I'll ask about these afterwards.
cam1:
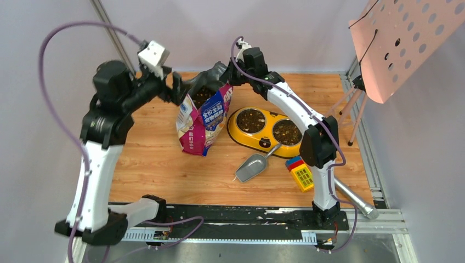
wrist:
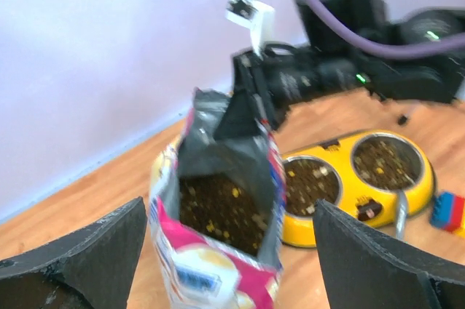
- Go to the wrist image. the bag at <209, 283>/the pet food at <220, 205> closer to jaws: The bag.
